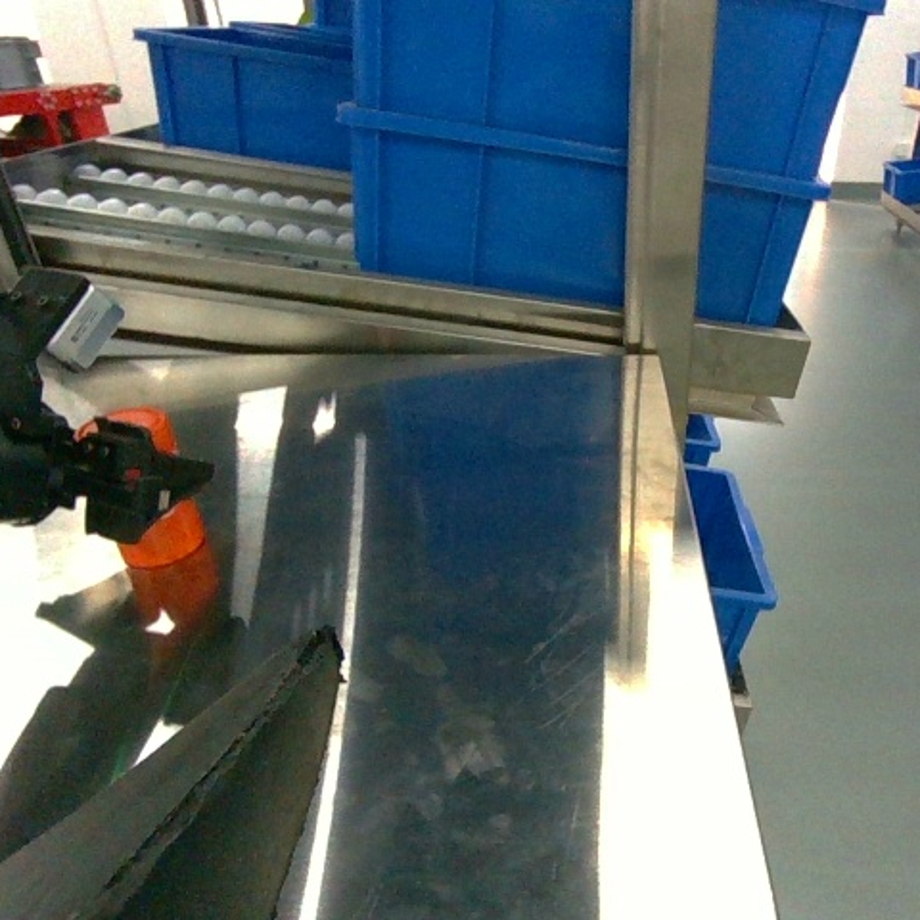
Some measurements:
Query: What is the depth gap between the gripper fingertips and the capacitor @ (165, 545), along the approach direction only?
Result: Around 11.4 in
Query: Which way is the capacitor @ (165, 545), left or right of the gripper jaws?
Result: Left
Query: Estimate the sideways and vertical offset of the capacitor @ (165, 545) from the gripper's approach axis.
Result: Left: 10.0 in, down: 7.5 in
